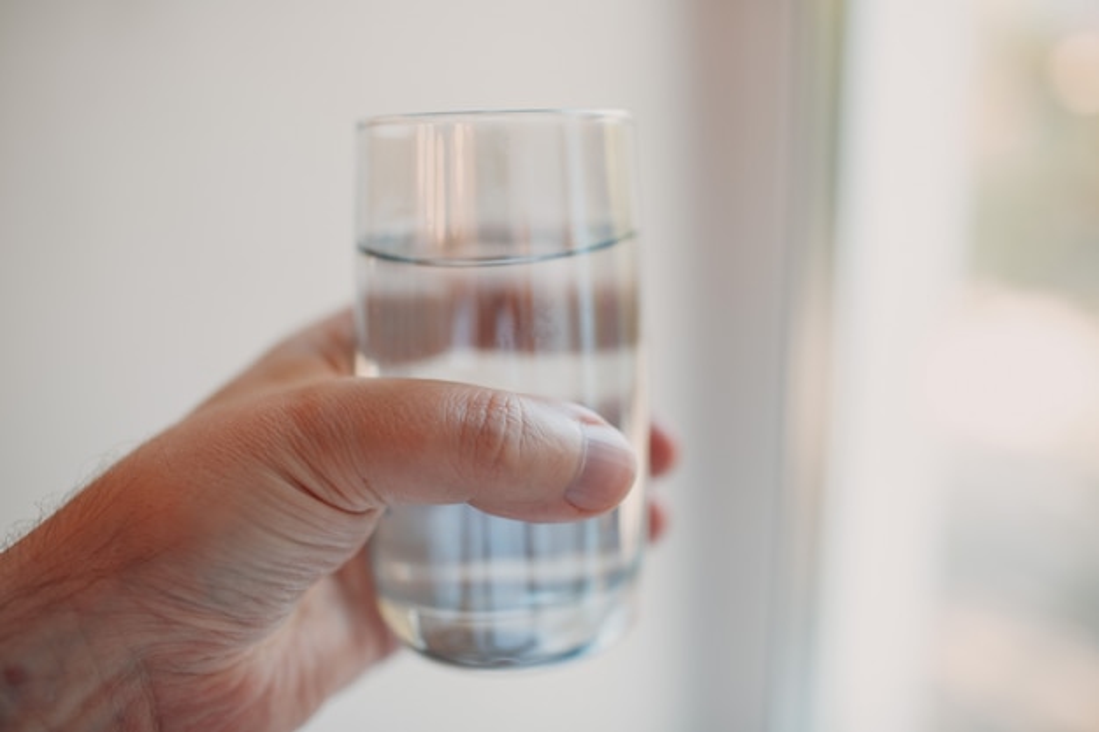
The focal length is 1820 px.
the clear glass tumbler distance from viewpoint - 41.1 cm
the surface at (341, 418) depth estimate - 38.3 cm
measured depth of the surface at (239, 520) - 39.3 cm
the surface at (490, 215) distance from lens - 40.8 cm
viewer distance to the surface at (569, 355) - 41.6 cm
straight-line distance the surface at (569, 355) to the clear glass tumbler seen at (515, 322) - 1.5 cm
